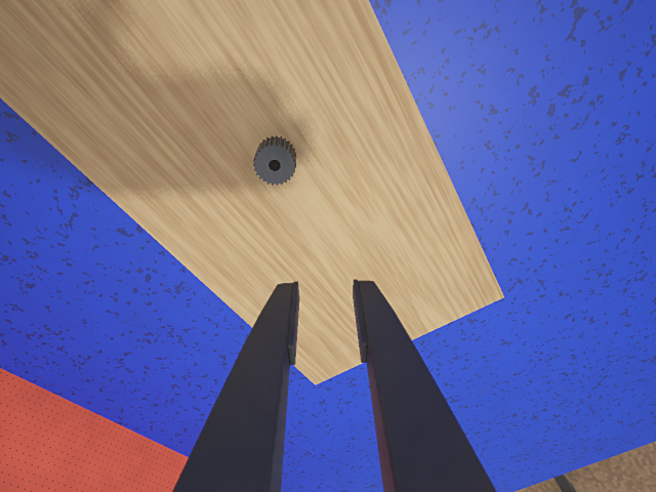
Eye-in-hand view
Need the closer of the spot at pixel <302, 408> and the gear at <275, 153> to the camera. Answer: the gear at <275, 153>
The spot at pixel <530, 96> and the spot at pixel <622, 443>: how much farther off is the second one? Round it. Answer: approx. 10 inches
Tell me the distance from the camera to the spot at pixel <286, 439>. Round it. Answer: approx. 16 inches
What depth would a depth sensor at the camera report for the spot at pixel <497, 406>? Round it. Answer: approx. 16 inches
